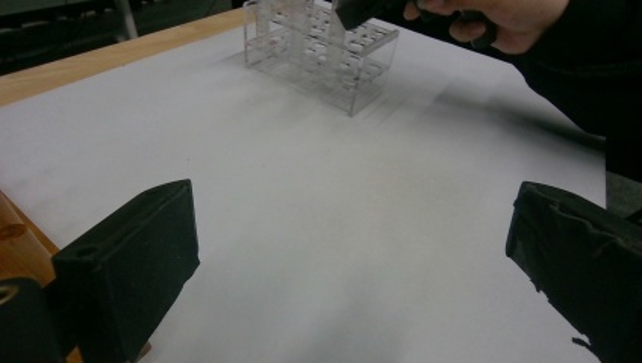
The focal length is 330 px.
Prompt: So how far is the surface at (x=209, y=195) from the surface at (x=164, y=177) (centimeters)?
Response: Roughly 4.2 centimeters in a straight line.

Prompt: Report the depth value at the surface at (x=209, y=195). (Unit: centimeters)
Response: Depth: 25.2 centimeters.

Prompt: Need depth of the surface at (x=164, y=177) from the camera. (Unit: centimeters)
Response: It's roughly 25.9 centimeters from the lens.

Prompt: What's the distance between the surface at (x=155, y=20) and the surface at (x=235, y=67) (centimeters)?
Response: About 189.8 centimeters, straight-line.

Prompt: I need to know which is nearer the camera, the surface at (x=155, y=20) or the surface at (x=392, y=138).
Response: the surface at (x=392, y=138)

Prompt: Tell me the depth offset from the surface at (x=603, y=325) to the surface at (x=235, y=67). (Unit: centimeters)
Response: 33.5 centimeters.

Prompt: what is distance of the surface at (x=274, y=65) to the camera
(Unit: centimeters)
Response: Roughly 38.6 centimeters from the viewpoint.

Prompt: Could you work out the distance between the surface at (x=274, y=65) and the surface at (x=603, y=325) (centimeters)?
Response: roughly 37.8 centimeters

